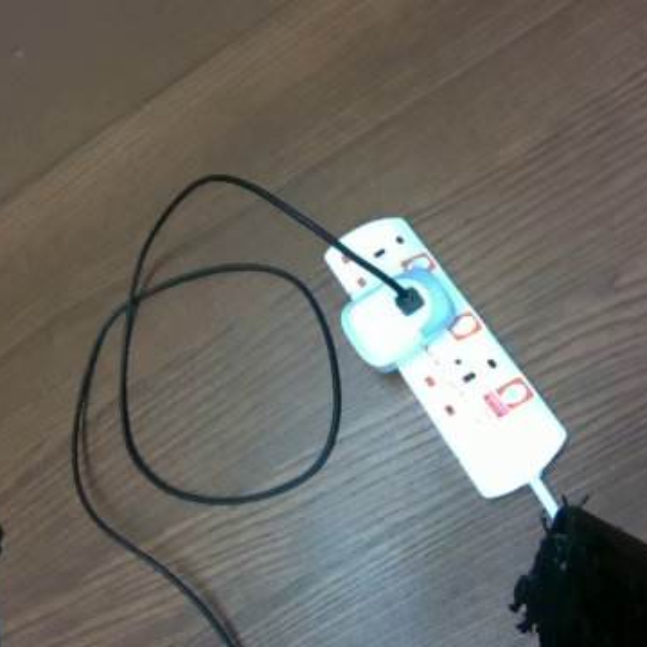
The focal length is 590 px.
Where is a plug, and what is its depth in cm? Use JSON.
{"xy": [390, 324], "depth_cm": 37.5}
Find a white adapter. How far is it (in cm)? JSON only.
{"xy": [435, 342], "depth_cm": 39.0}
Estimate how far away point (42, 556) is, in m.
0.47
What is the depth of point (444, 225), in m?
0.44
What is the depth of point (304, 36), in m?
0.54
